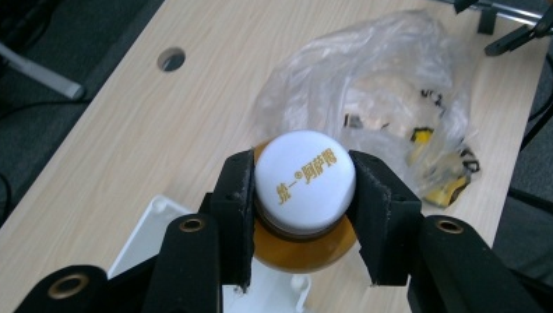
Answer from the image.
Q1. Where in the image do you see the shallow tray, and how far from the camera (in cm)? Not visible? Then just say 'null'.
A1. (154, 227), 34.9 centimeters

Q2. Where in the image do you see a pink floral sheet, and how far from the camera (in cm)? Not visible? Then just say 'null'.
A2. null

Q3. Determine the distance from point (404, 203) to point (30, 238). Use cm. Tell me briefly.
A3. Roughly 52.8 centimeters.

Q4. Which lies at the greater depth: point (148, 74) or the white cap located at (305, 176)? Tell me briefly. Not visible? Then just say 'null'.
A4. It's point (148, 74).

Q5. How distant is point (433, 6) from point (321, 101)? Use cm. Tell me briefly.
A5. It's about 28.4 centimeters.

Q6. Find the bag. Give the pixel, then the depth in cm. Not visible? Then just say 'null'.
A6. (386, 77), 43.2 centimeters

